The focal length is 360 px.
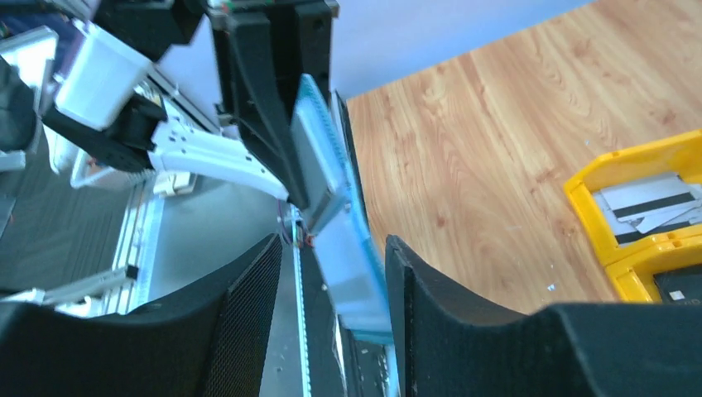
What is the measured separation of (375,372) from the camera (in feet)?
1.598

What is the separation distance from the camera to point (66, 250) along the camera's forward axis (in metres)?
2.301

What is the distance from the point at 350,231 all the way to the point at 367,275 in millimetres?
26

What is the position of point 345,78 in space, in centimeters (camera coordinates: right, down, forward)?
(-0.5, -25.9, 77.7)

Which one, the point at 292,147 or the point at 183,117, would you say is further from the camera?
the point at 183,117

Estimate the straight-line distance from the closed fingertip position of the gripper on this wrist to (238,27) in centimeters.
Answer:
12.9

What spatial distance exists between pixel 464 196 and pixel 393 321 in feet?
1.575

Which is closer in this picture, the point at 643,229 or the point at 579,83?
the point at 643,229

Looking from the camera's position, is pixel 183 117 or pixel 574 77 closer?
pixel 574 77

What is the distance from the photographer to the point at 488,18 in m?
0.691

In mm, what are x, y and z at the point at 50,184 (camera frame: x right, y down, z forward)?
(-2382, -100, 2829)

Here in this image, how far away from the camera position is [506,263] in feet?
1.614

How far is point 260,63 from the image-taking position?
0.205m

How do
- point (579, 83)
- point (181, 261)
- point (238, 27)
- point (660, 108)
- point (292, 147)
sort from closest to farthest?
1. point (238, 27)
2. point (292, 147)
3. point (660, 108)
4. point (579, 83)
5. point (181, 261)

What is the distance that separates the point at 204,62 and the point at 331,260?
62.0 cm

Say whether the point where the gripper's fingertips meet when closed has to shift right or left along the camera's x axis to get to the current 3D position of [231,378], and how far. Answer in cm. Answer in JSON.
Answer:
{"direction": "left", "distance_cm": 2.2}

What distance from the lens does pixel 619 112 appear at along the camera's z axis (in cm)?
53.3

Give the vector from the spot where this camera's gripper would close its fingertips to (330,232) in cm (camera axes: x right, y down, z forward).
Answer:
(-0.5, 0.3, 7.2)

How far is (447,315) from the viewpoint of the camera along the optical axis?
6.7cm

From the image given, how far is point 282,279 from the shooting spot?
0.614 metres

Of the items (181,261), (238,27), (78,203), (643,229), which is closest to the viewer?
(238,27)

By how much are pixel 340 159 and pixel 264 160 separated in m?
0.091

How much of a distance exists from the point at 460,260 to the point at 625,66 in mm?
415

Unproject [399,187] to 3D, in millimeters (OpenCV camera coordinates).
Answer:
(89, -16, 618)

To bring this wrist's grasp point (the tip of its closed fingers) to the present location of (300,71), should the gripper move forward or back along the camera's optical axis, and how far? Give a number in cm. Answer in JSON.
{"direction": "forward", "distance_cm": 7.7}

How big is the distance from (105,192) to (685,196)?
115.36 inches

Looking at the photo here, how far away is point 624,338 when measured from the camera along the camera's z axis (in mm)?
32
